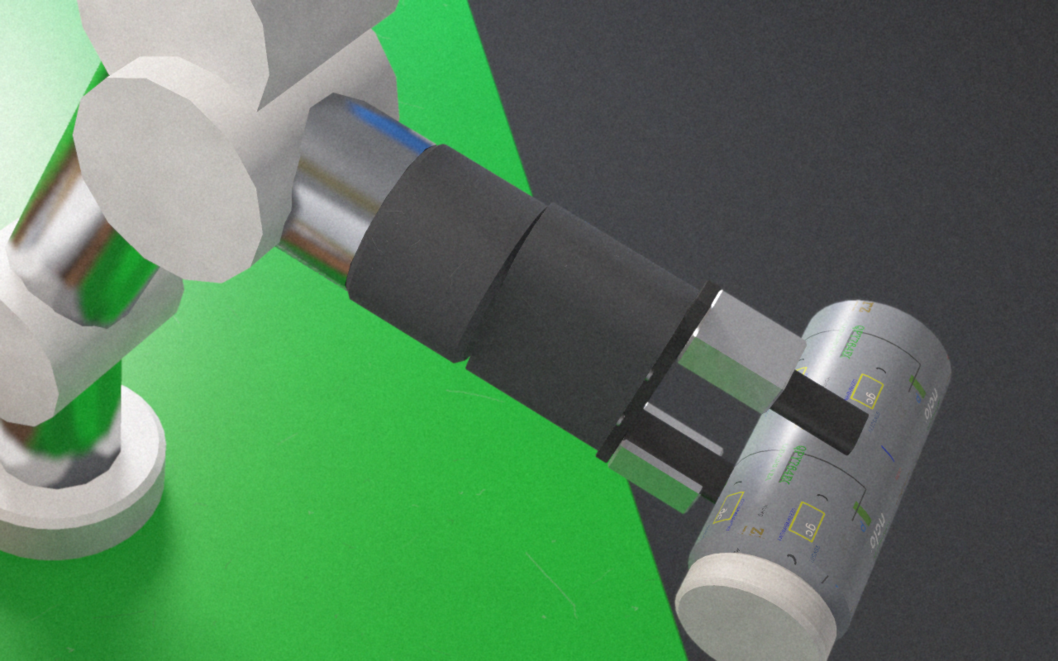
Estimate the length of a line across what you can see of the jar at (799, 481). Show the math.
Real size ≈ 5.9 cm
Edges: (740, 456), (891, 520)
Size in pixels = √((891 − 740)² + (520 − 456)²) = 164 px
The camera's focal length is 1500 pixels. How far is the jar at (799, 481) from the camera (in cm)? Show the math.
Distance from the camera = focal length × real size / size in pixels = 1500 × 5.9 / 164 = 54.0 cm
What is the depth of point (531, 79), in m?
2.458
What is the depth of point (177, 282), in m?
0.768
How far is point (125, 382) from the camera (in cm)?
91.2
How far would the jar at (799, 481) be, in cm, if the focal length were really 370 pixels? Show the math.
Distance from the camera = focal length × real size / size in pixels = 370 × 5.9 / 164 = 13.3 cm
